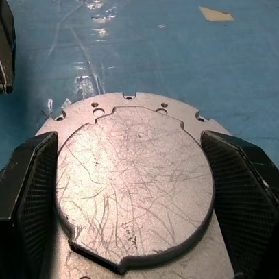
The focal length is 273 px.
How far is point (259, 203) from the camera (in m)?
0.067
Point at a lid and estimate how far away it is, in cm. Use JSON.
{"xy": [132, 179], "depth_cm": 8.7}
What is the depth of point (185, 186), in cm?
8.4
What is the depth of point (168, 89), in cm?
18.9
